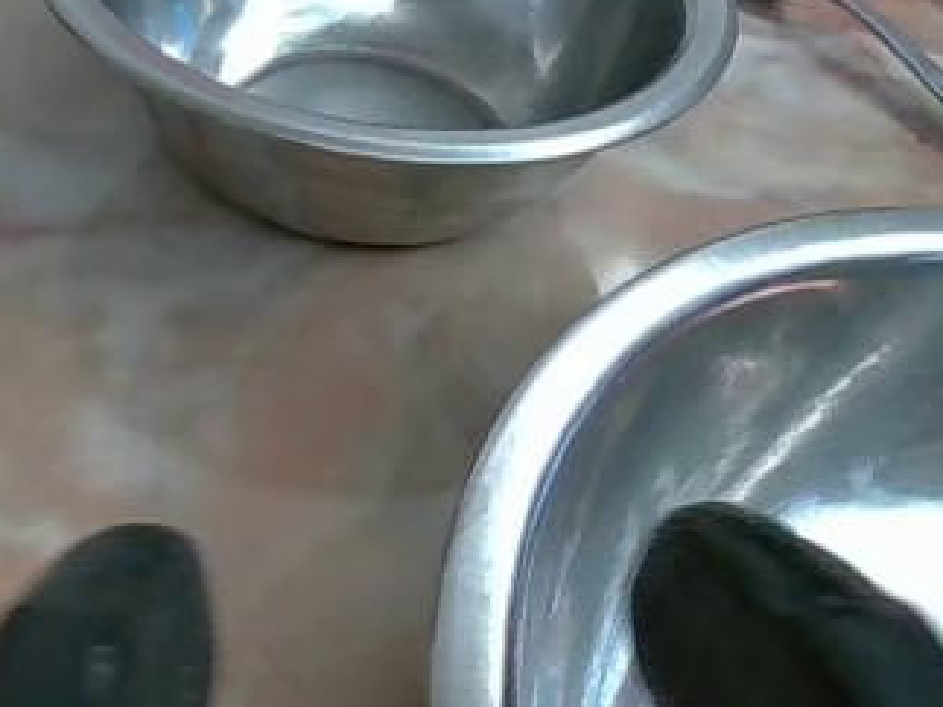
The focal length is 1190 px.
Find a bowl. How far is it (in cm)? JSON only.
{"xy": [386, 13], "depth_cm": 23.5}
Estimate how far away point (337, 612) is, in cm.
16.2
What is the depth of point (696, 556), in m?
0.097
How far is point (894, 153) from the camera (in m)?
0.248
